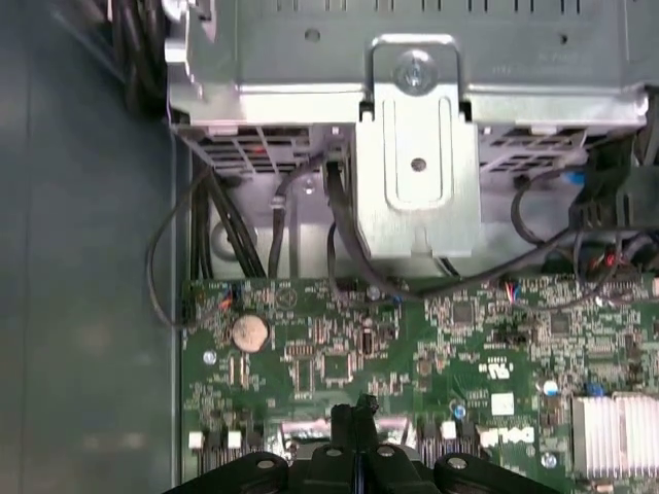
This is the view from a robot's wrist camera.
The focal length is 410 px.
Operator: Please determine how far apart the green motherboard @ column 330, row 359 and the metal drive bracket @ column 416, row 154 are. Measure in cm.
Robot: 13.1 centimetres
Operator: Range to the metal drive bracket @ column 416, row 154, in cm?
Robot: 15.9 centimetres
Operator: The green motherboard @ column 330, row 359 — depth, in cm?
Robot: 23.6 centimetres
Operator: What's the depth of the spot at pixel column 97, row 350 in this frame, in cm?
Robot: 15.3 centimetres
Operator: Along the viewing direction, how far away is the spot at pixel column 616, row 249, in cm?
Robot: 23.2 centimetres
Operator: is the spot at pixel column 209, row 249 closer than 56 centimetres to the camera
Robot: yes
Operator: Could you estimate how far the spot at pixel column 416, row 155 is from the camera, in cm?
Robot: 15.9 centimetres
